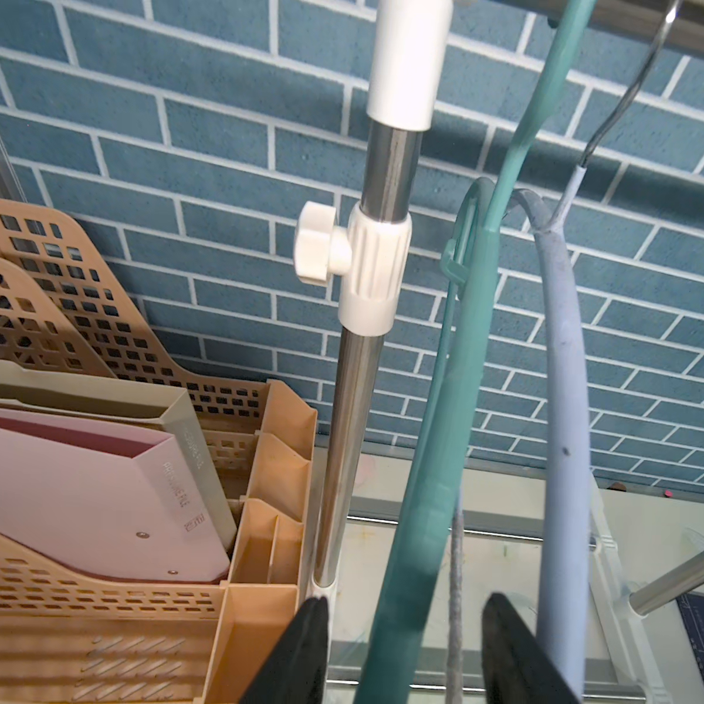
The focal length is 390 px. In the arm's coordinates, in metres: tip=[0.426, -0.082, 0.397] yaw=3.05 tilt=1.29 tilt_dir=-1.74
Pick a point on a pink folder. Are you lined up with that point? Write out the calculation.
Pink folder: pixel (83, 487)
Going straight down, the gripper lands at: (404, 600)
Error right in the image: about -0.154 m
Error up in the image: about 0.086 m
Image right, in the arm's axes = (cos(yaw), sin(yaw)) = (cos(3.05), sin(3.05)) = (-0.996, 0.091)
Image up, in the arm's axes = (-sin(yaw), cos(yaw)) = (-0.091, -0.996)
Move = error right * image right + error up * image up = -0.154 * (-0.996, 0.091) + 0.086 * (-0.091, -0.996) = (0.146, -0.100) m
Goal = tip + move = (0.426, -0.082) + (0.146, -0.100) = (0.572, -0.182) m
Distance to move = sqrt(0.146^2 + (-0.100)^2) = 0.177 m
Lined up (within 0.02 m)? 0.177 >= 0.02, so no
